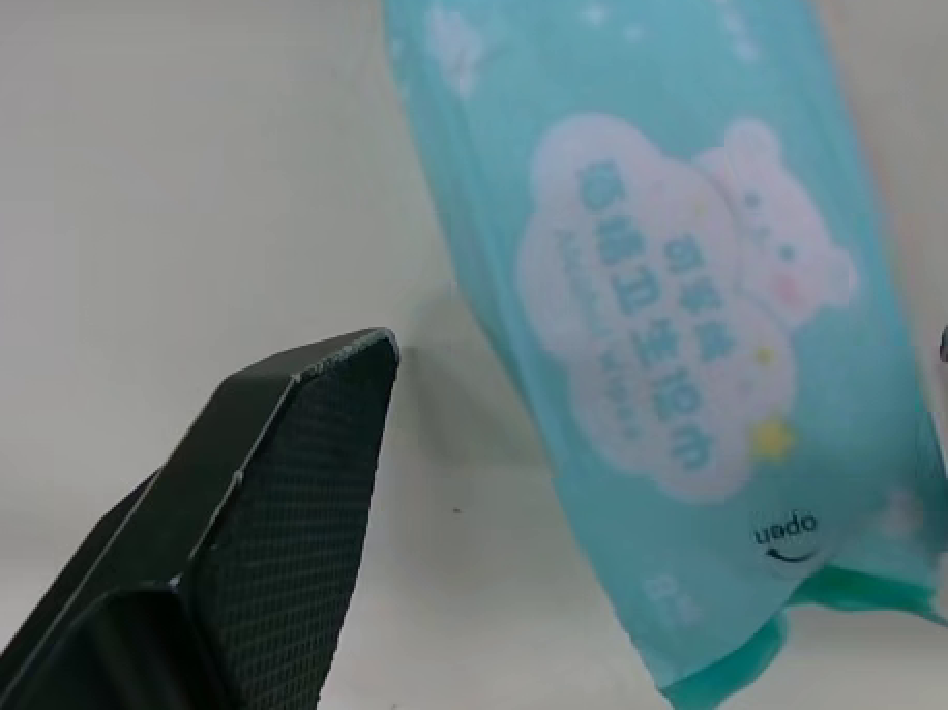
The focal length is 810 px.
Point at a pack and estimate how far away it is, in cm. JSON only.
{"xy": [677, 375], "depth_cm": 8.1}
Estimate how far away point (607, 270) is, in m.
0.081
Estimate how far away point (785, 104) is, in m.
0.084
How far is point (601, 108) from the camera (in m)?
0.082
